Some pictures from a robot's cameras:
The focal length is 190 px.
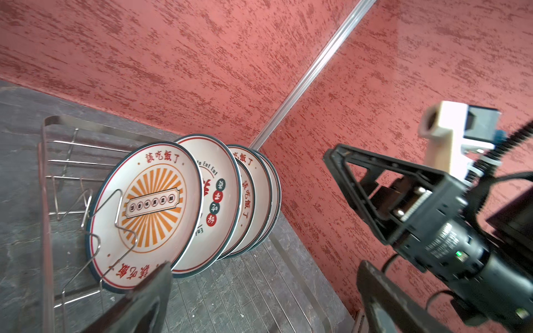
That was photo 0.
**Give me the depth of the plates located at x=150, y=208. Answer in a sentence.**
It's 254 mm away.

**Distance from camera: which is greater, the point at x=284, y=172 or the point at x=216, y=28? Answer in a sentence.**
I think the point at x=284, y=172.

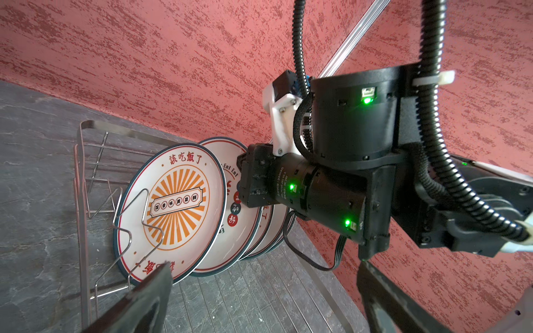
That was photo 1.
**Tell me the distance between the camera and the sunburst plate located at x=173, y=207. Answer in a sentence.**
It's roughly 262 mm from the lens.

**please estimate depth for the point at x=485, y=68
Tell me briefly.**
Approximately 544 mm.

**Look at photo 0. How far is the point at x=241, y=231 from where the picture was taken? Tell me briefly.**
Somewhere near 306 mm.

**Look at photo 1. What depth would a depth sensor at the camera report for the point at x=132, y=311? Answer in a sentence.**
That's 68 mm.

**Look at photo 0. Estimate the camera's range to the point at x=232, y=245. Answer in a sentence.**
It's 303 mm away.

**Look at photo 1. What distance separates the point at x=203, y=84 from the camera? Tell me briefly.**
Maybe 574 mm.

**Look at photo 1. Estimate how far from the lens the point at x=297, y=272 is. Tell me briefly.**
About 499 mm from the camera.

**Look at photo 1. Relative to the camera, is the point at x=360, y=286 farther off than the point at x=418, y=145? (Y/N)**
N

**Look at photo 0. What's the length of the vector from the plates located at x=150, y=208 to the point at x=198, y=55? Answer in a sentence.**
My estimate is 441 mm.

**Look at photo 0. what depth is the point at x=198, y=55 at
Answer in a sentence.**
I'd estimate 528 mm.

